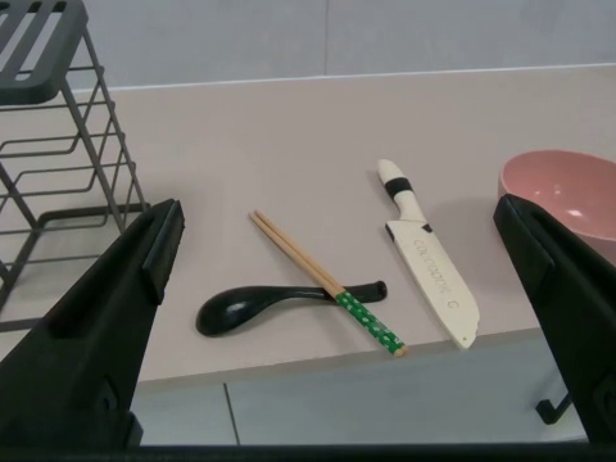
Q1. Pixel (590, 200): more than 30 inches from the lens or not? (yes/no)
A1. No.

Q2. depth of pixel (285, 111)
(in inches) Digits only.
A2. 27.4

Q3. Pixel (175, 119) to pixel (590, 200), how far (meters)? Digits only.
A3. 0.573

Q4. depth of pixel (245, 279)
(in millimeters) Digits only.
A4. 397

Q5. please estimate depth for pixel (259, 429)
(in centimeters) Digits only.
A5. 40.6

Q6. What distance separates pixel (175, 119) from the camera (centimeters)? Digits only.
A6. 67.0

